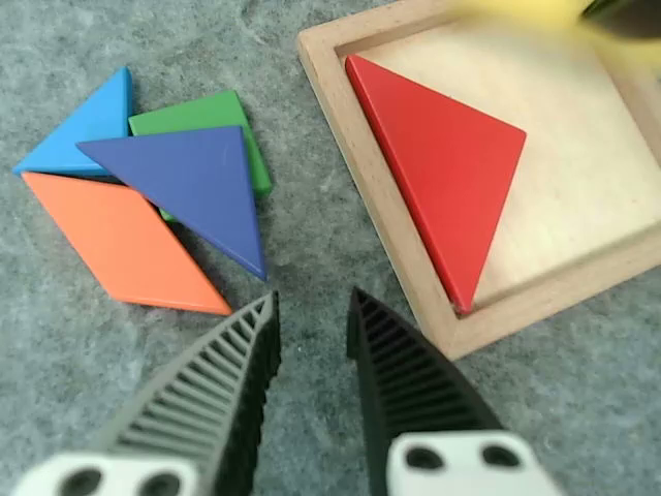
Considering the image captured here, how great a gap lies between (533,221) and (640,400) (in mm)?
63

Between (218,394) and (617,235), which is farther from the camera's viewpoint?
(617,235)

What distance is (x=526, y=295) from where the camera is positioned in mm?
144

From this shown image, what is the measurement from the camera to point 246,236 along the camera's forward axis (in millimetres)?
131

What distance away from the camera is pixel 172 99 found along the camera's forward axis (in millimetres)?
150

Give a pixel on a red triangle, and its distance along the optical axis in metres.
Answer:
[439, 171], 0.149 metres

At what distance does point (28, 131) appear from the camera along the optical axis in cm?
14.5

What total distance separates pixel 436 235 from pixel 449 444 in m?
0.082

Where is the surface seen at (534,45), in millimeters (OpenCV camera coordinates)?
(73, -73, 167)

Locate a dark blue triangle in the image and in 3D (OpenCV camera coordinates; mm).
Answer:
[191,181], at (-39, -19, 131)

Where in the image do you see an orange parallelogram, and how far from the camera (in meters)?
[119,243], 0.133 meters

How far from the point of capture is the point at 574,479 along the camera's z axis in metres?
0.138

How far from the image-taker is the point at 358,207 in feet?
0.487

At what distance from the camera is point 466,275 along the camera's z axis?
0.143 m

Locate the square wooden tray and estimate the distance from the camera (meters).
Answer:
(325, 88), 0.154 meters

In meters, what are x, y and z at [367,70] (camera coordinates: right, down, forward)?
(0.013, -0.059, 0.154)

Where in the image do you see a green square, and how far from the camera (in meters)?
(201,109), 0.143 meters

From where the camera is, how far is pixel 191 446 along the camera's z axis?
3.14 inches

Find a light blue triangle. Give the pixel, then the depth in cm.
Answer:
(88, 124), 13.8 cm

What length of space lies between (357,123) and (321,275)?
2.03 inches

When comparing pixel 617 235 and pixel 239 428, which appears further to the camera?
pixel 617 235

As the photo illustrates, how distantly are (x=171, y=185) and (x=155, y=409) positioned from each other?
0.066 metres
